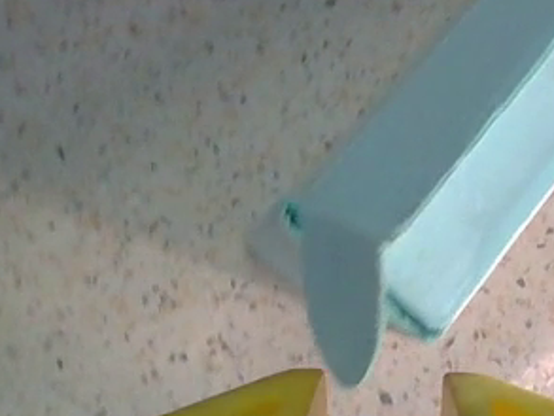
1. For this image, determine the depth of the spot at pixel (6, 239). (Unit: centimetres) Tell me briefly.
The range from the camera to the spot at pixel (6, 239) is 24.2 cm.
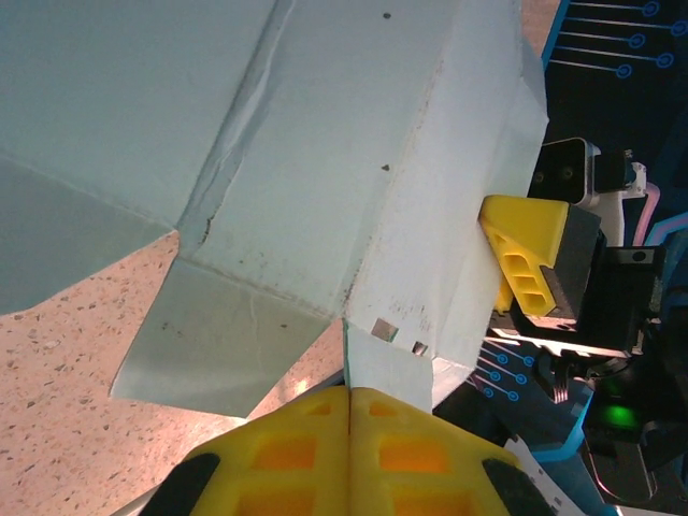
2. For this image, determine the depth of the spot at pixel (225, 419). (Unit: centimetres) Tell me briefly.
The range from the camera to the spot at pixel (225, 419) is 29.2 cm.
